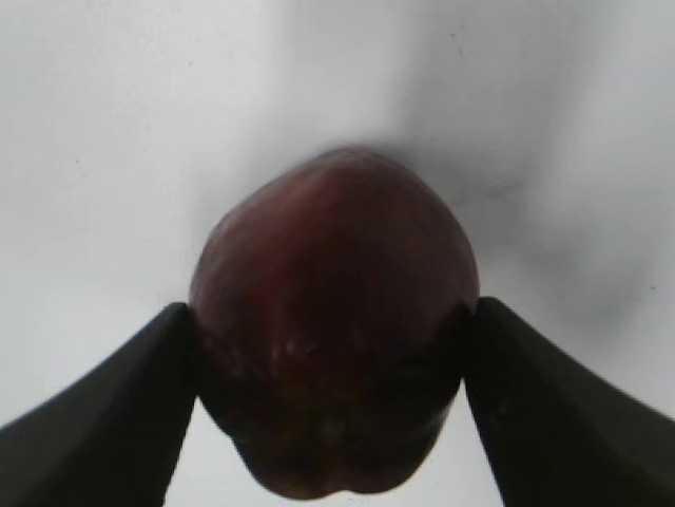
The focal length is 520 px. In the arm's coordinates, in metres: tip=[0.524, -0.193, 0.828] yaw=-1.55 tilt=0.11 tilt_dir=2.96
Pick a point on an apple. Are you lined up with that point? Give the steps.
Apple: pixel (332, 265)
Spot straight below the gripper: (334, 343)
Error right in the picture ≈ -0.001 m
Error up in the picture ≈ 0.029 m
Picture right, in the arm's axes = (cos(yaw), sin(yaw)) = (cos(-1.55), sin(-1.55)) = (0.021, -1.000)
Picture up, in the arm's axes = (-sin(yaw), cos(yaw)) = (1.000, 0.021)
Move = error right × picture right + error up × picture up = -0.001 × (0.021, -1.000) + 0.029 × (1.000, 0.021) = (0.029, 0.002) m
Goal = tip + move = (0.524, -0.193) + (0.029, 0.002) = (0.553, -0.191) m
Length of the move = √(0.029² + 0.002²) = 0.029 m
Lined up (within 0.02 m)? 0.029 ≥ 0.02, so no
